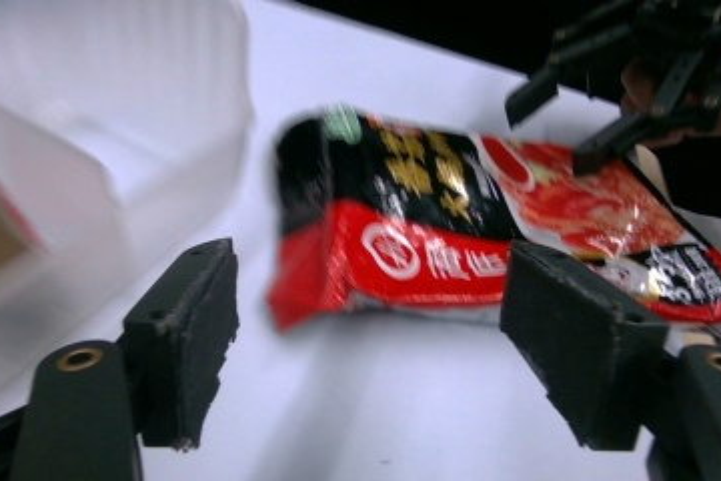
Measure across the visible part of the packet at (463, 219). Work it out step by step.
Real size ≈ 20.5 cm
Edges: (280, 217), (684, 223)
Size in the image = √((684 − 280)² + (223 − 217)²) = 404 px
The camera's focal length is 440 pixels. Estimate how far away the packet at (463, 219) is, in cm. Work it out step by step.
Distance = focal length × real size / size in the image = 440 × 20.5 / 404 = 22.3 cm
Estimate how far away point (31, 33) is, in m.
0.220
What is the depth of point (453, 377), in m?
0.181
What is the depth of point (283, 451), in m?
0.149
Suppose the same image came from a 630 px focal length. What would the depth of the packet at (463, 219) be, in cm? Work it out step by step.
Distance = focal length × real size / size in the image = 630 × 20.5 / 404 = 32.0 cm
